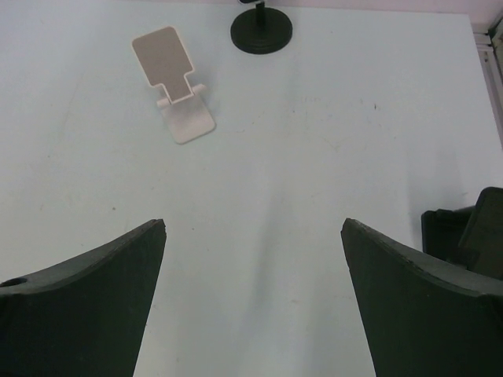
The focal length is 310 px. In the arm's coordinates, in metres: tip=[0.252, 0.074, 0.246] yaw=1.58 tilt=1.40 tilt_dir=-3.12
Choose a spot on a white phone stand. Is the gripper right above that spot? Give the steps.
White phone stand: pixel (159, 50)
Where the gripper would land: (268, 303)
Offset right in the picture ≈ -0.131 m
Offset up in the picture ≈ 0.295 m
Picture right, in the arm's axes = (cos(yaw), sin(yaw)) = (cos(1.58), sin(1.58)) = (-0.009, 1.000)
Picture up, in the arm's axes = (-sin(yaw), cos(yaw)) = (-1.000, -0.009)
Move = offset right × picture right + offset up × picture up = -0.131 × (-0.009, 1.000) + 0.295 × (-1.000, -0.009) = (-0.294, -0.134) m
Target = tip + move = (0.252, 0.074) + (-0.294, -0.134) = (-0.042, -0.060) m
Length of the move = √((-0.294)² + (-0.134)²) = 0.323 m
Lined up (within 0.02 m)? 0.323 ≥ 0.02, so no
